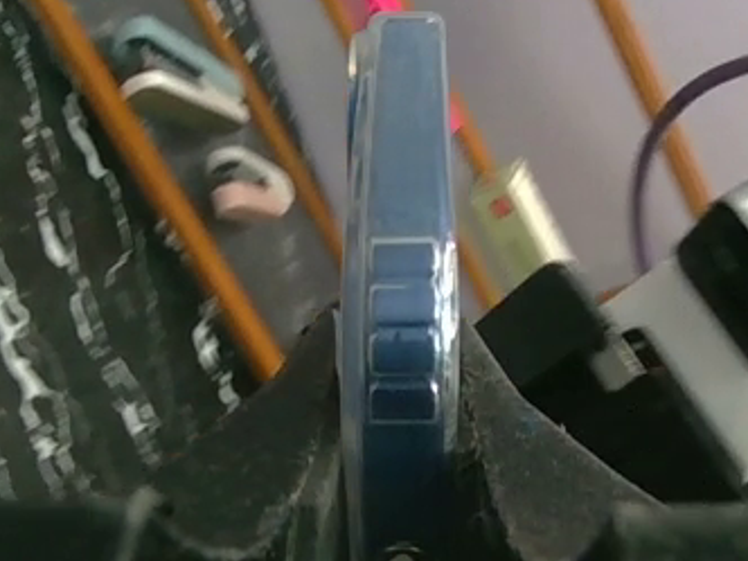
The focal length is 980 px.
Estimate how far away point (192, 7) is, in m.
0.707
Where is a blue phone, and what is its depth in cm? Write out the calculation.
Position in the image: (402, 257)
Opposite edges: (341, 377), (458, 377)
Size in the image = 458 - 341 = 117 px
True size ≈ 1.2 cm
Depth = focal length * true size / size in the image = 980 * 1.2 / 117 = 10.1 cm
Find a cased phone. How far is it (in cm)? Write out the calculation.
Position in the image: (251, 183)
Opposite edges: (245, 147), (255, 221)
Size in the image = sqrt((255 - 245)^2 + (221 - 147)^2) = 75 px
True size ≈ 4.9 cm
Depth = focal length * true size / size in the image = 980 * 4.9 / 75 = 64.0 cm
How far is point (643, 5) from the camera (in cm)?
77.8
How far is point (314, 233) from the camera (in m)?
0.755
